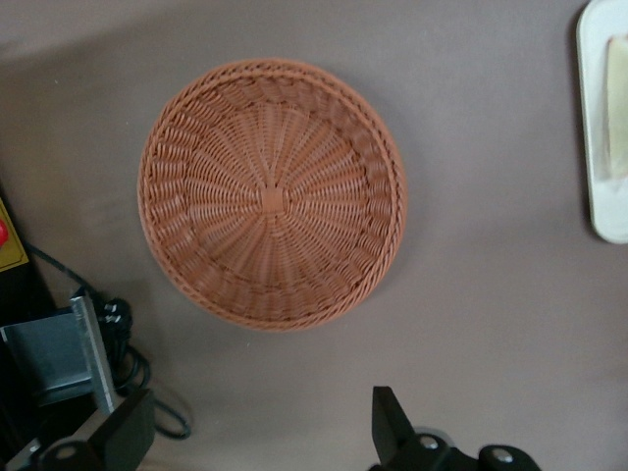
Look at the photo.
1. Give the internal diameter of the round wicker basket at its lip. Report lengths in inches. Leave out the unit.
11
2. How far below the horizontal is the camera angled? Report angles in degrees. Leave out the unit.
77
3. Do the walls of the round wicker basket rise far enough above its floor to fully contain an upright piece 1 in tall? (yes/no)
yes
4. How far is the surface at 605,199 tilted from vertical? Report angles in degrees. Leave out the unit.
89
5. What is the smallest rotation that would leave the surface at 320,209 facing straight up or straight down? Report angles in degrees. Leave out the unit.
2
